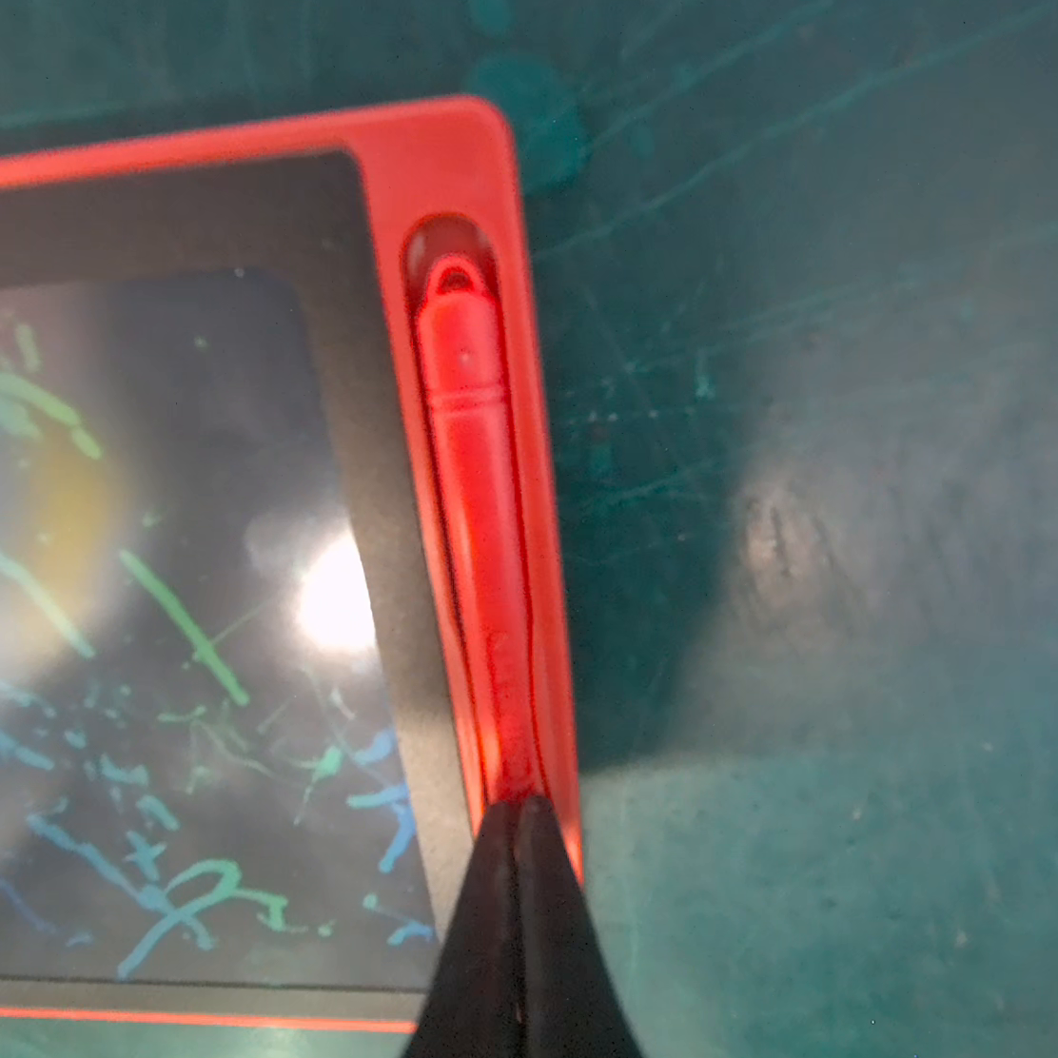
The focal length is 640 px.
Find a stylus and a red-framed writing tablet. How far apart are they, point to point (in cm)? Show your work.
Stylus: at (460, 320), depth ≈ 6.8 cm
Red-framed writing tablet: at (80, 685), depth ≈ 9.5 cm
Difference across the image ≈ 7.3 cm
Depth difference = 9.5 − 6.8 = 2.7 cm
Straight-line distance = √(difference across the image² + depth difference²) = √(7.3² + 2.7²) = 7.8 cm
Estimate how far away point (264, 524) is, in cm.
8.2
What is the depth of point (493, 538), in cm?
7.7
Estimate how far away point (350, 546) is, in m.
0.082
